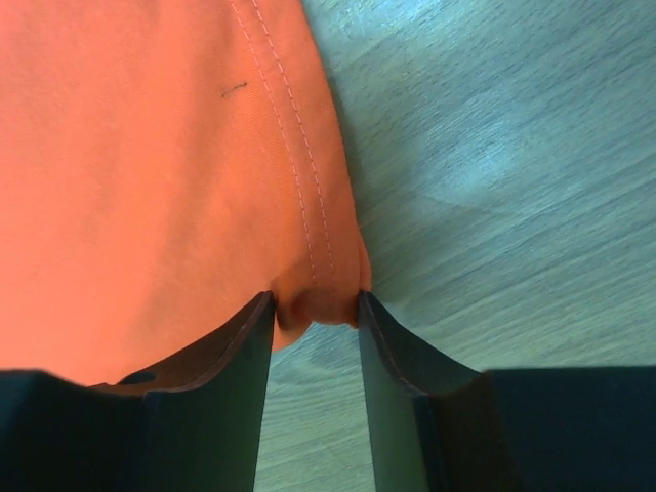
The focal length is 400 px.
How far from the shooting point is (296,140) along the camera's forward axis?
0.427 feet

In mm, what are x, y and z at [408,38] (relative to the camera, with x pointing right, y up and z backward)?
(23, 62, -117)

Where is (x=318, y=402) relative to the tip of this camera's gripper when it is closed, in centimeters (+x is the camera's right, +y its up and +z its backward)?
(0.0, -4.9, -3.0)

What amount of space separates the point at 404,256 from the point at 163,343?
110mm

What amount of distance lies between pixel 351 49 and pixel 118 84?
77 mm

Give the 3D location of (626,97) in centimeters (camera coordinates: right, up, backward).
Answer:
(8.7, 4.4, -11.7)

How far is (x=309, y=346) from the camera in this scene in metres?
0.17

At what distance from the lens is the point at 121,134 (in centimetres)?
13.7

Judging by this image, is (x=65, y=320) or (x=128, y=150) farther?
(x=65, y=320)

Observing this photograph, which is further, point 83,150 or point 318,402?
point 318,402

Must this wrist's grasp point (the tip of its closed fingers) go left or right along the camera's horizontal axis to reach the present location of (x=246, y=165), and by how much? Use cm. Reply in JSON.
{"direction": "left", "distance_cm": 2.2}

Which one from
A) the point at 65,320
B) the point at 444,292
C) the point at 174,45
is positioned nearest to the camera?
the point at 174,45

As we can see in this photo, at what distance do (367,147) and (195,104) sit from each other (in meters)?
0.06

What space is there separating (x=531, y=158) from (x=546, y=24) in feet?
0.12

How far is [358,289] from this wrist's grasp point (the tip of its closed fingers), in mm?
17

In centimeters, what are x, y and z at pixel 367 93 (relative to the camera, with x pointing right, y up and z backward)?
(1.1, 4.8, -12.5)

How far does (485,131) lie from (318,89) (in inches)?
2.12

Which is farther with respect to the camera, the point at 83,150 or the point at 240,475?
the point at 83,150

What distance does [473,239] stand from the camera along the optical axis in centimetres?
14.0

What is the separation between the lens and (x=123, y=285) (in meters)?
0.16

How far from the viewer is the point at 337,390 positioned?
0.17 meters

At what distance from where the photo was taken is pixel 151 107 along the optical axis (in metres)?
0.13

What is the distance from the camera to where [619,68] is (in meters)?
0.11

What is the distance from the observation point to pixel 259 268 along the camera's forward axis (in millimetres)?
151

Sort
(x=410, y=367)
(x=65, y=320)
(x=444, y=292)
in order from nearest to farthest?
(x=410, y=367) → (x=444, y=292) → (x=65, y=320)

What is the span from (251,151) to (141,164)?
1.60 inches

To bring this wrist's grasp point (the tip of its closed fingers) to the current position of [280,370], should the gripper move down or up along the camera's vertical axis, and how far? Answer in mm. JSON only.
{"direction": "down", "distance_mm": 34}
